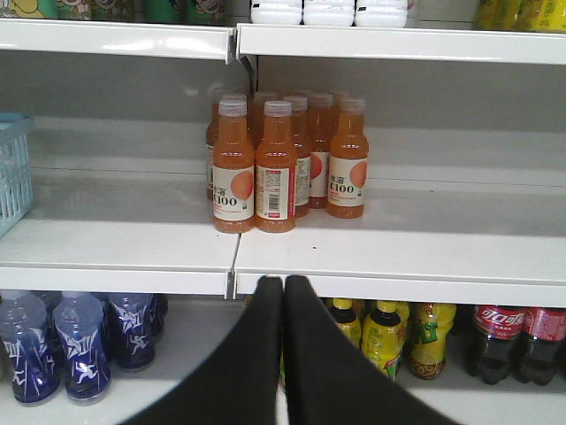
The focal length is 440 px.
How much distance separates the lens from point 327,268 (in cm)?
58.3

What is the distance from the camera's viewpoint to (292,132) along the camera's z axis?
0.661 metres

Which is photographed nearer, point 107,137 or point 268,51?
point 268,51

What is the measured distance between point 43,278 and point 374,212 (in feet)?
1.691

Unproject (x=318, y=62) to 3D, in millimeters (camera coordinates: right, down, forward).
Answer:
(70, -256, 813)

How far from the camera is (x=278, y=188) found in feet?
2.124

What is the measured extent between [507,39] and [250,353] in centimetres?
48.0

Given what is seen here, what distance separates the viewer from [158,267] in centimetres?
57.2

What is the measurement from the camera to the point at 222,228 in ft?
2.198

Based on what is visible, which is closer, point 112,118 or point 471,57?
point 471,57

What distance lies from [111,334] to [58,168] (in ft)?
1.139

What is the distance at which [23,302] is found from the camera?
0.672 metres

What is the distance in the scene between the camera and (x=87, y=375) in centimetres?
70.9

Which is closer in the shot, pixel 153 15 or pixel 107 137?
pixel 153 15

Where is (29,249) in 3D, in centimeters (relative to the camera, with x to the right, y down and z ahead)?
(-34.3, 6.7, 60.2)

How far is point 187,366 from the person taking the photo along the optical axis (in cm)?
81.8

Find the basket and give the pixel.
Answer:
(11, 173)

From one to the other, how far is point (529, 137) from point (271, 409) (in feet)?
3.050
